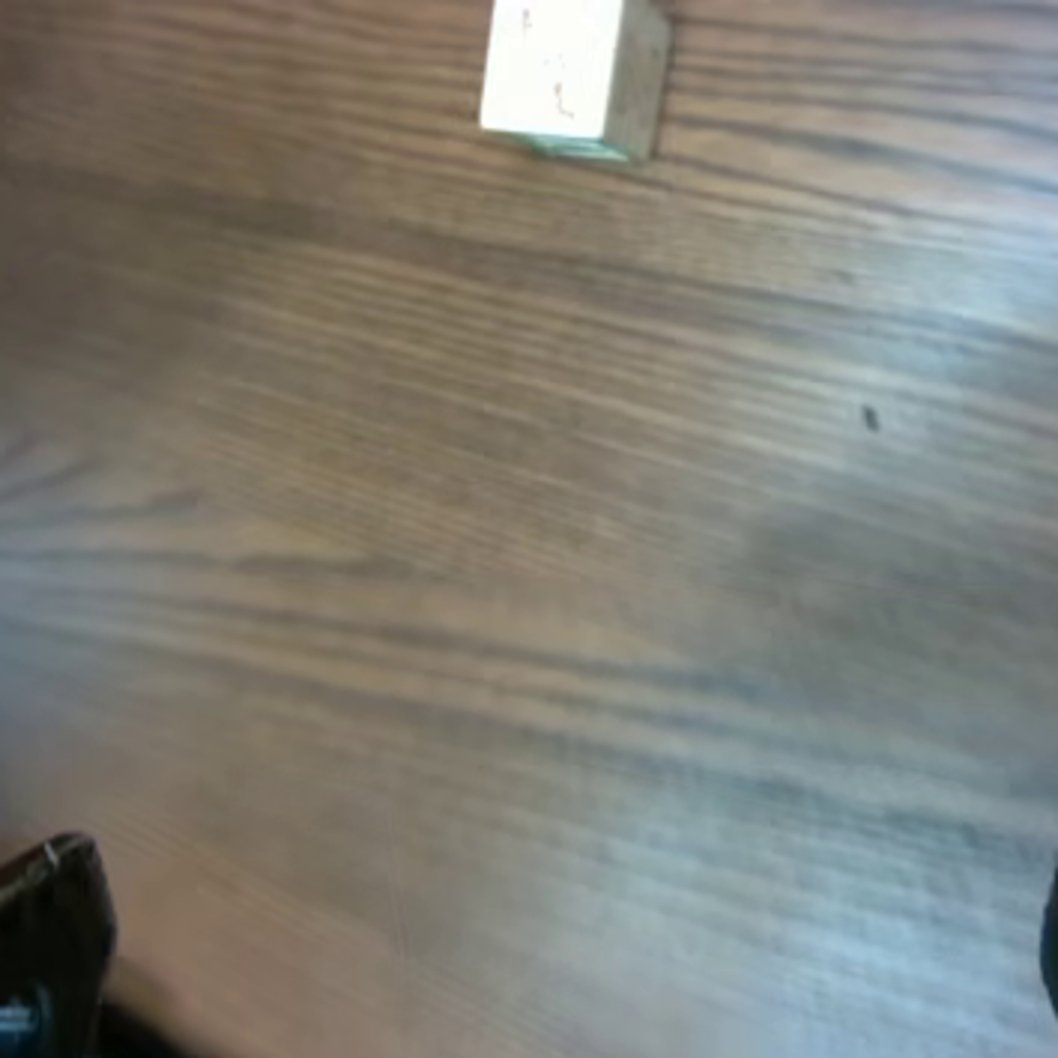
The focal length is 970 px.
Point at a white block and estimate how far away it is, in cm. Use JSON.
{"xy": [575, 49], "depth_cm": 19.9}
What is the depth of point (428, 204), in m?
0.254
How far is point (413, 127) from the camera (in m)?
0.253
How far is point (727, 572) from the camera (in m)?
0.234
